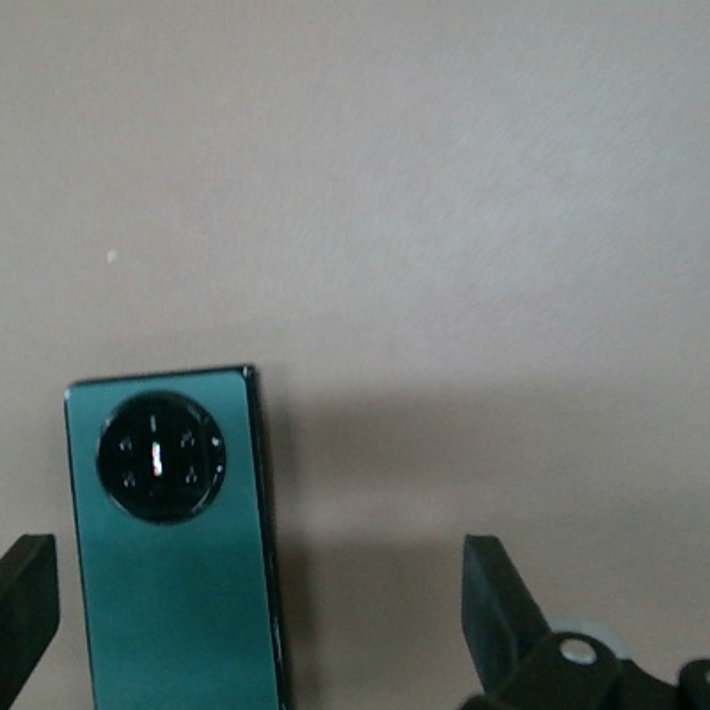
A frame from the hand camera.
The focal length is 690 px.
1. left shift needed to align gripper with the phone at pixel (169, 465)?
Yes
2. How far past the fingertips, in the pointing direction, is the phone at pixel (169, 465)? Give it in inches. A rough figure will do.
Approximately 3 inches
